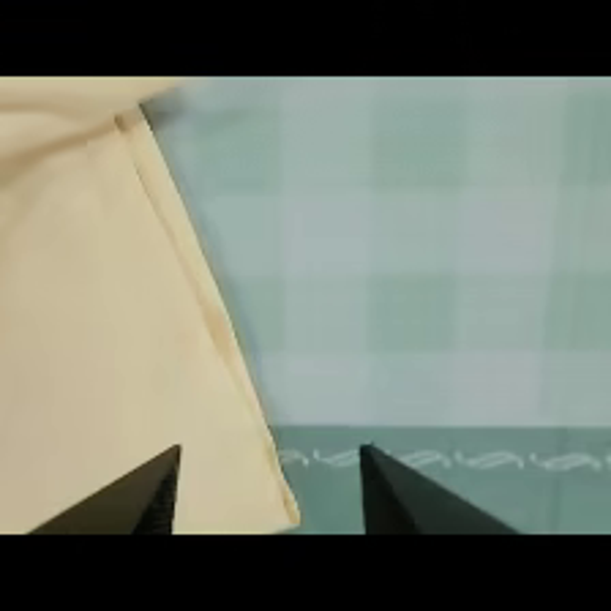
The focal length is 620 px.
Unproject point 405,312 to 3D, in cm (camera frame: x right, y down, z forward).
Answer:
(7.0, -1.4, 31.3)

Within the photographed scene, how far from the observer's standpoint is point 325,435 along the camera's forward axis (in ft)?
1.113

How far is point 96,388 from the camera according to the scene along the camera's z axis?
1.124ft

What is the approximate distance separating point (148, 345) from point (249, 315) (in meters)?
0.057

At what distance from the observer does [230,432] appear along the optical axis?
13.52 inches

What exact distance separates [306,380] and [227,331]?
0.049 meters

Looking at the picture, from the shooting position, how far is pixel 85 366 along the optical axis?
1.114 ft

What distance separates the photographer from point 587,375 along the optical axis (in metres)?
0.316

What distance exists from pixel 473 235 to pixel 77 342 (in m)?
0.210

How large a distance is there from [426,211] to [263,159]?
0.270 ft

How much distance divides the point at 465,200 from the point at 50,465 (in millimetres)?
266

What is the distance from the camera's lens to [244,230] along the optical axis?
1.016 ft

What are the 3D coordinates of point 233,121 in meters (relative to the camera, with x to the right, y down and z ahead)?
(-0.015, -0.103, 0.296)

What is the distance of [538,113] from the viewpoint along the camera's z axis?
0.285 meters

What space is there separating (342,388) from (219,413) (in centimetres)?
6.8

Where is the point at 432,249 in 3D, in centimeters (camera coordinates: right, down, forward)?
(8.1, -4.4, 30.3)

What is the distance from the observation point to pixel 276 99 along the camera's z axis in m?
0.292

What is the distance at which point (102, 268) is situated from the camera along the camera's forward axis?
0.323 meters
